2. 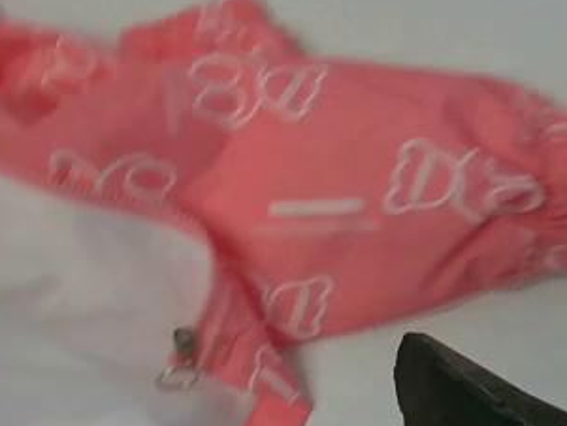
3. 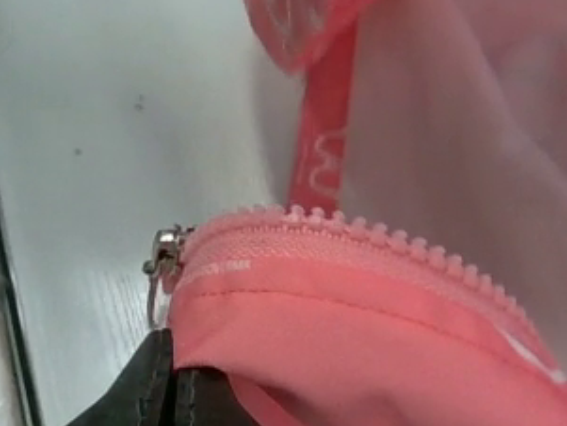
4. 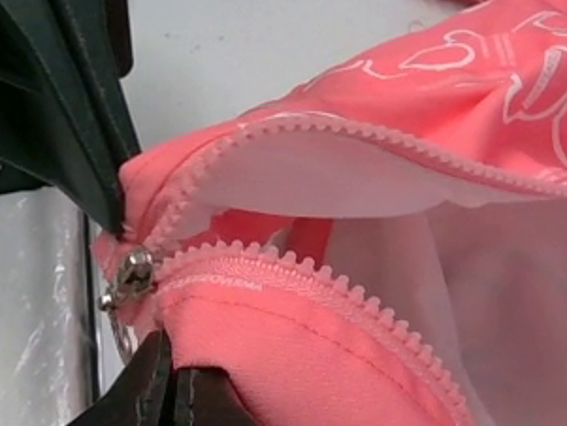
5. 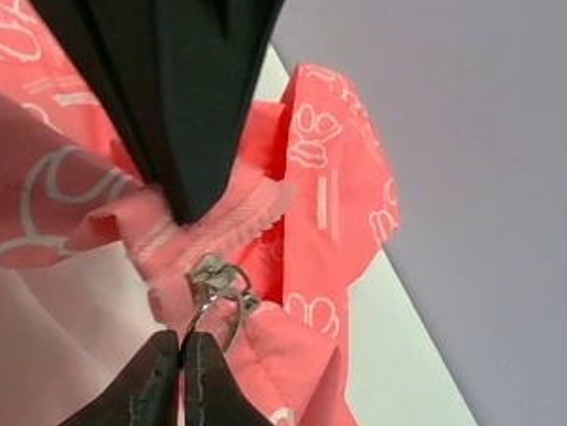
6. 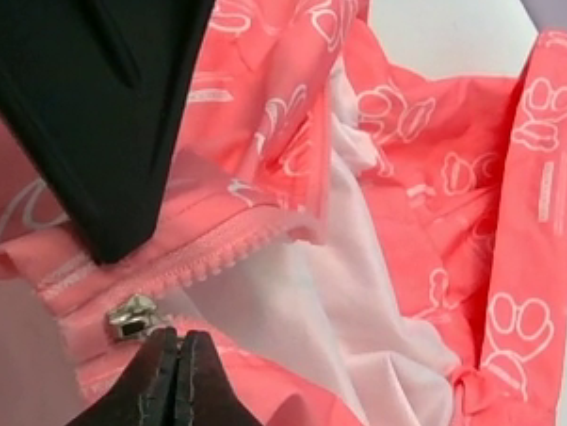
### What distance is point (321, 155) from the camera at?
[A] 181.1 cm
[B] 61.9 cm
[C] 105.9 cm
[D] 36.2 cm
[D] 36.2 cm

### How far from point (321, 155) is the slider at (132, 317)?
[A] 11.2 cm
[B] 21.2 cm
[B] 21.2 cm

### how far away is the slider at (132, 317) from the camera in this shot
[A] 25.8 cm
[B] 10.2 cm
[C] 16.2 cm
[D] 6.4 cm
[C] 16.2 cm

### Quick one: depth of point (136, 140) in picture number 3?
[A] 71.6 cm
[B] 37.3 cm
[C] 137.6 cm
[B] 37.3 cm

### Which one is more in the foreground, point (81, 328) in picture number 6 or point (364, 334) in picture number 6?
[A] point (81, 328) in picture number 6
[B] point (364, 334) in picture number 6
[A] point (81, 328) in picture number 6

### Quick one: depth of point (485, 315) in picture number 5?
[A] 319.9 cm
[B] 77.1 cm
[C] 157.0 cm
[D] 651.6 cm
[B] 77.1 cm

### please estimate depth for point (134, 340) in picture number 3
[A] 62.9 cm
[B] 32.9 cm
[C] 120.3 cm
[B] 32.9 cm

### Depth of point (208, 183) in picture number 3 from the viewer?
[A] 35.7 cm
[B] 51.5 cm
[A] 35.7 cm

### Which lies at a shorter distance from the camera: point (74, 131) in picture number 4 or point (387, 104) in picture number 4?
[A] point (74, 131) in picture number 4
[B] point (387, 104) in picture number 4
[A] point (74, 131) in picture number 4

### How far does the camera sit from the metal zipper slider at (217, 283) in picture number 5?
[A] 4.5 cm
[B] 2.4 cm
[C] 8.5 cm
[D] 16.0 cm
[D] 16.0 cm

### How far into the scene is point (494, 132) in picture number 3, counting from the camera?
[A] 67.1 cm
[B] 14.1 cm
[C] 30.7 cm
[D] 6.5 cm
[C] 30.7 cm

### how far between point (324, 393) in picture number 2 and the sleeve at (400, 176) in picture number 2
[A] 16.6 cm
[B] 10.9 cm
[B] 10.9 cm

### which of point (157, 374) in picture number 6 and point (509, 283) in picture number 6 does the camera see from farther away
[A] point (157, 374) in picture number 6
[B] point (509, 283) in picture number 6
[B] point (509, 283) in picture number 6

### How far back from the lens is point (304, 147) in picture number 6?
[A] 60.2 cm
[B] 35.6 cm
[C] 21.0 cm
[B] 35.6 cm

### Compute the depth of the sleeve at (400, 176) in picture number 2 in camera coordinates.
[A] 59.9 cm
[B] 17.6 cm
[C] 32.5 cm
[C] 32.5 cm

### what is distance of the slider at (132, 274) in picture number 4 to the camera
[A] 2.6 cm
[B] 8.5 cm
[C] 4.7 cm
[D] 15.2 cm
[D] 15.2 cm

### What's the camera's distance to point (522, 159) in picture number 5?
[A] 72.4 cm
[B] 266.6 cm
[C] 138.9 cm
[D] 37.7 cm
[A] 72.4 cm

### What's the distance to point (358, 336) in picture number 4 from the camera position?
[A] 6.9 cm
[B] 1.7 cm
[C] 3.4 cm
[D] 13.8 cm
[D] 13.8 cm

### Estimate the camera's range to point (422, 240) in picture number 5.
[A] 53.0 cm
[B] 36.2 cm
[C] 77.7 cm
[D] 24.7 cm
[C] 77.7 cm

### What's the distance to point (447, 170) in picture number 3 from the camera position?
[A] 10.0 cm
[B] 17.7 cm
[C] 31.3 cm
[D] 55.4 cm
[C] 31.3 cm

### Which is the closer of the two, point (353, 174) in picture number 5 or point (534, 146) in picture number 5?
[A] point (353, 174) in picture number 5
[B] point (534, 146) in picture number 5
[A] point (353, 174) in picture number 5

